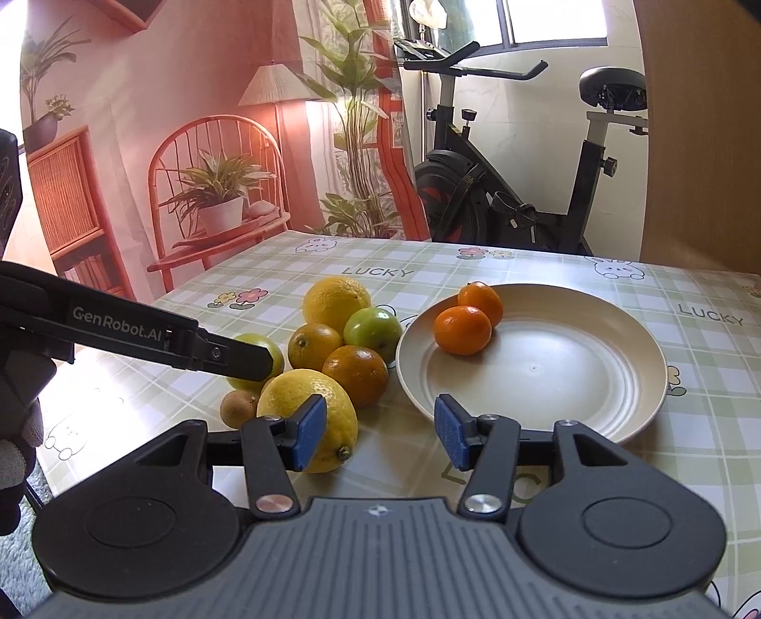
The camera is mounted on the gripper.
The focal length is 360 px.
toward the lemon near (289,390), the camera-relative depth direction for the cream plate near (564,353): closer
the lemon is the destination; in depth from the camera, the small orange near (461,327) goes closer
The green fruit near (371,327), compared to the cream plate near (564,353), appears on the left side in the image.
